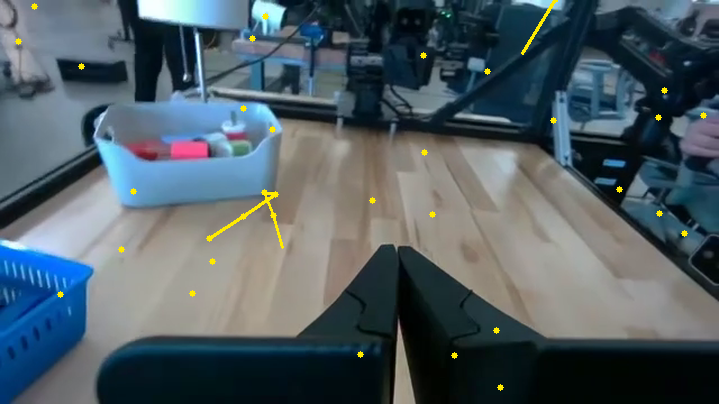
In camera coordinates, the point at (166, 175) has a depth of 14 inches.
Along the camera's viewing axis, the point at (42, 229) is 13 inches out.
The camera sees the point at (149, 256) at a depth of 12 inches.
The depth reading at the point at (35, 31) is 106 inches.
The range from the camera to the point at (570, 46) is 26 inches.
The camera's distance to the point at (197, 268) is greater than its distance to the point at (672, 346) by 10 inches.
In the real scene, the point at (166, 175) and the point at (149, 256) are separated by 4 inches, point to point.
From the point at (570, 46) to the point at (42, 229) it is 32 inches.
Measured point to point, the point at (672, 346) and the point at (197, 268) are 12 inches apart.
